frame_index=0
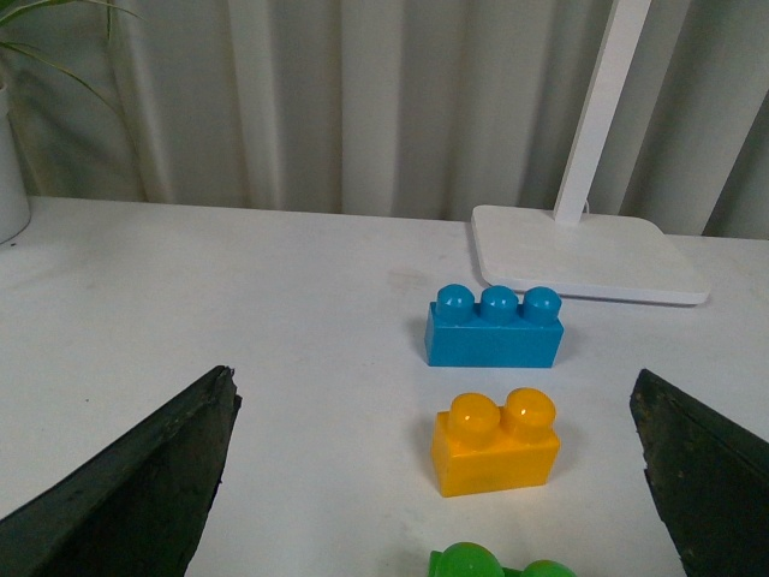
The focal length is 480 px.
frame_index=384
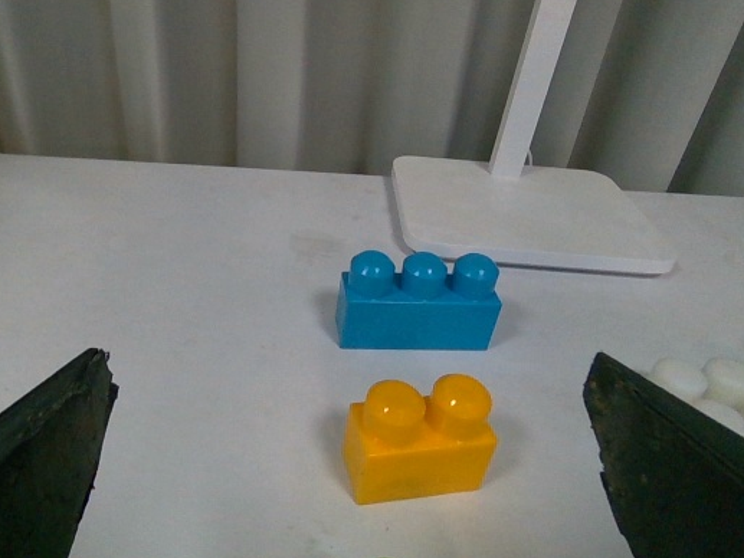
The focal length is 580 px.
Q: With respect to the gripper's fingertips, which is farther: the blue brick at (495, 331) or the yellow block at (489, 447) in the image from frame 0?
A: blue brick
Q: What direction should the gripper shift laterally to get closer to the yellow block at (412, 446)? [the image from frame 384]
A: right
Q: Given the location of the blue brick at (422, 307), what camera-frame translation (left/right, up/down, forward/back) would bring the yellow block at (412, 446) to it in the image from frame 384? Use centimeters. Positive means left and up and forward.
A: -2.6, 5.6, 9.2
